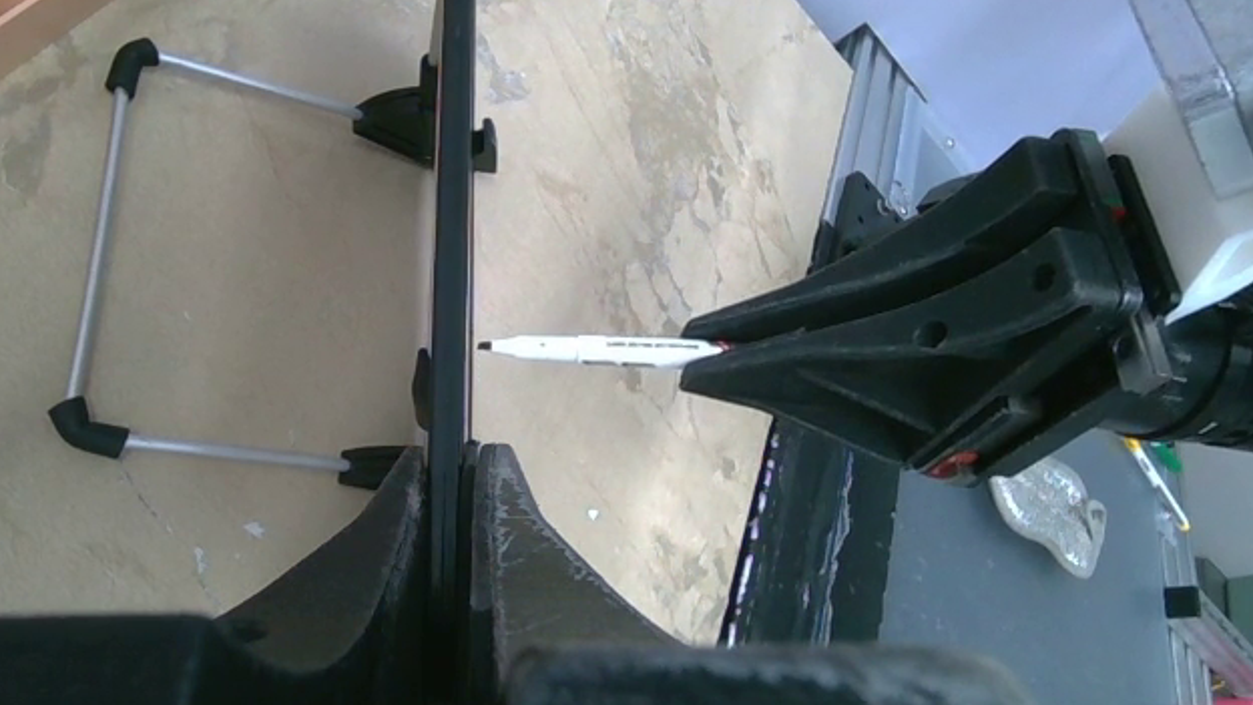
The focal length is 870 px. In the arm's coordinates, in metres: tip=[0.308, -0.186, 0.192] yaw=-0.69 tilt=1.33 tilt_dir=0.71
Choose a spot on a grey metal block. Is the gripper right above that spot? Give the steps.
Grey metal block: pixel (1233, 31)
Spot straight below the gripper: (167, 591)
Error right in the image ≈ 0.126 m
Error up in the image ≈ 0.092 m
Image right, in the arm's axes = (cos(yaw), sin(yaw)) = (cos(-0.69), sin(-0.69)) = (0.771, -0.637)
Image up, in the arm's axes = (-sin(yaw), cos(yaw)) = (0.637, 0.771)
Move = error right · image right + error up · image up = 0.126 · (0.771, -0.637) + 0.092 · (0.637, 0.771) = (0.156, -0.009) m
Target = tip + move = (0.308, -0.186) + (0.156, -0.009) = (0.464, -0.195) m
Length of the move = √(0.156² + (-0.009)²) = 0.156 m
Lined up (within 0.02 m)? 0.156 ≥ 0.02, so no
